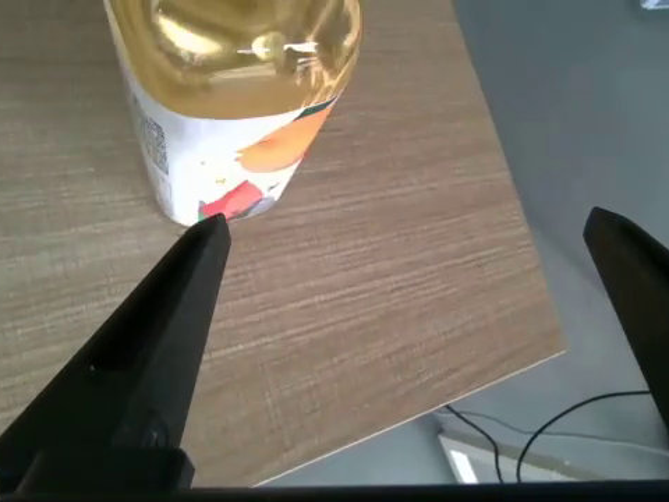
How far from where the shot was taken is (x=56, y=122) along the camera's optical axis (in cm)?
20.3

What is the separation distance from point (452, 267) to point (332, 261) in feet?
0.23

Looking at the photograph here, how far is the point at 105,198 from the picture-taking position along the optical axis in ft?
0.66

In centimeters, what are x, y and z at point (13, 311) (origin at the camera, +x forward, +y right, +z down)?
(18.3, -12.4, 2.4)

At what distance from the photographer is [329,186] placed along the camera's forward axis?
238mm

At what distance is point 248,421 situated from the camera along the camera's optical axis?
20.2 cm

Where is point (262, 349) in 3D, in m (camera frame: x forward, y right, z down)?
(0.210, -0.032, 0.045)

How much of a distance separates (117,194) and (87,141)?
1.06 inches

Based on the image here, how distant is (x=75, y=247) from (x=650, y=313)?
0.20 metres

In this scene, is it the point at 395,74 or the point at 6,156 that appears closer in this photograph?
the point at 6,156

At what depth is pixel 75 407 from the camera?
0.229ft

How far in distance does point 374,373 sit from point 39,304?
146mm

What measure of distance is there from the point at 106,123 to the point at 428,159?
0.17 metres

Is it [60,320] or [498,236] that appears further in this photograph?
[498,236]

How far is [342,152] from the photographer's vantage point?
0.24 m

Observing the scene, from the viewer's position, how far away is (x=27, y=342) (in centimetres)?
18.2

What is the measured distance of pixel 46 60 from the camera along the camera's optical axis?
0.680 ft

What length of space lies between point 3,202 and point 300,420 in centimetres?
15.3

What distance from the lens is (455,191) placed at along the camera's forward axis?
0.26m

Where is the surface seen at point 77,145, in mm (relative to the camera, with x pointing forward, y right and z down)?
(204, -111, -46)

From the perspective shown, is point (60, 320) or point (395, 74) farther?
point (395, 74)
